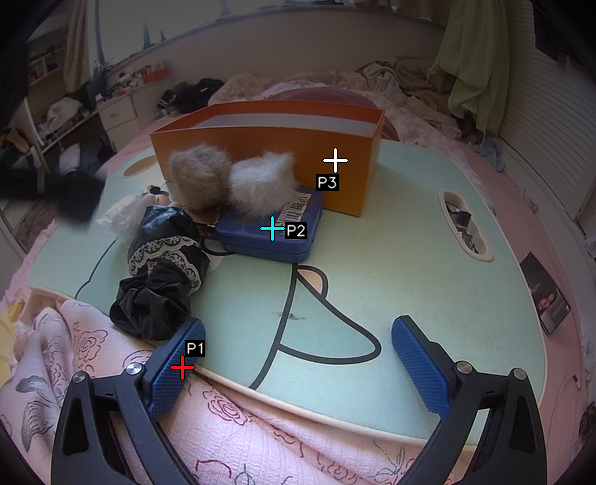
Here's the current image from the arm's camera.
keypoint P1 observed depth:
7.9 centimetres.
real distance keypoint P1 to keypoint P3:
15.9 centimetres.
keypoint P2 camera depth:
14.4 centimetres.
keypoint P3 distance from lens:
15.7 centimetres.
